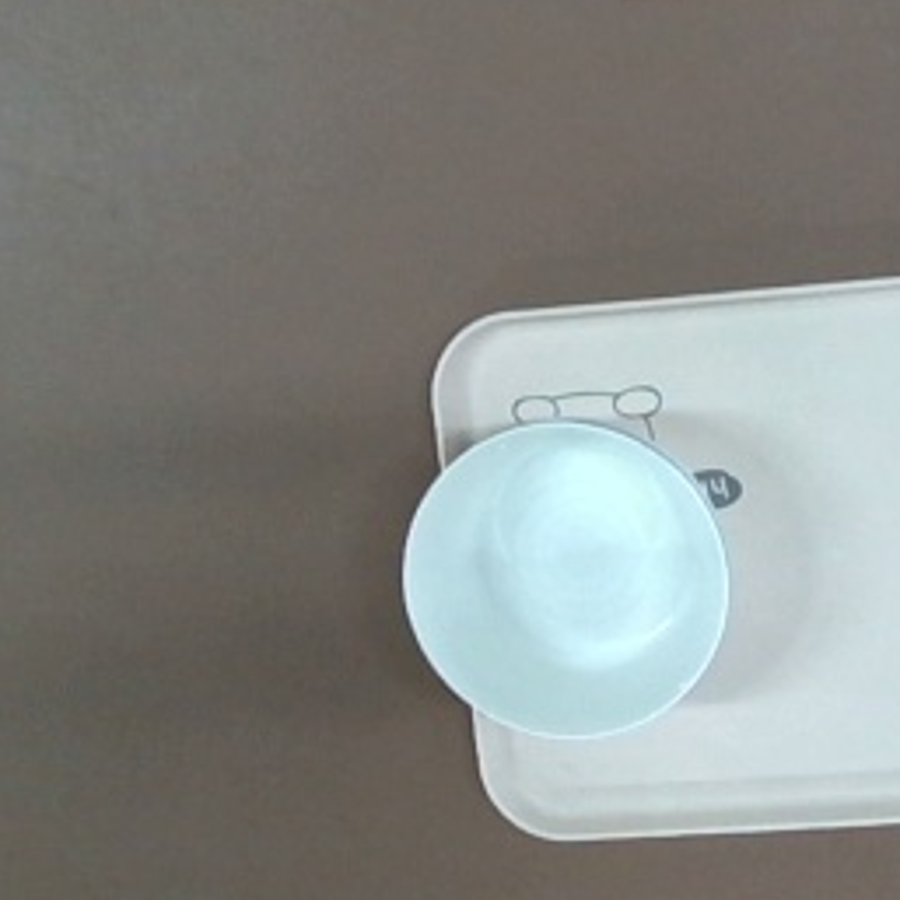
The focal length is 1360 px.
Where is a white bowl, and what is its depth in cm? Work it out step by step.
Pixel: (565, 555)
Edge pixels: (404, 579), (726, 579)
Size in pixels = 726 - 404 = 322 px
Actual size ≈ 12.0 cm
Distance from the camera = focal length * actual size / size in pixels = 1360 * 12.0 / 322 = 50.7 cm
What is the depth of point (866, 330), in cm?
52.7
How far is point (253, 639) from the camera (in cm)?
57.2
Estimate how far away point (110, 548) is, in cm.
57.1
